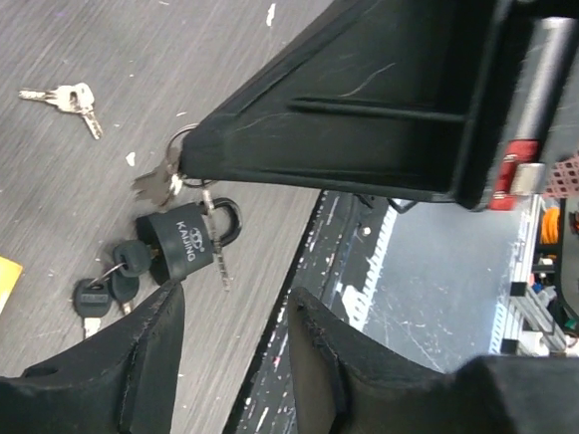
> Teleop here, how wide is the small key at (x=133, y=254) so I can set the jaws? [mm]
28 mm
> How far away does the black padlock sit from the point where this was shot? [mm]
326 mm
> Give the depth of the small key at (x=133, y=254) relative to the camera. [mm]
312 mm
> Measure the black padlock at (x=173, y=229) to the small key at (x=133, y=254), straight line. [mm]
36 mm
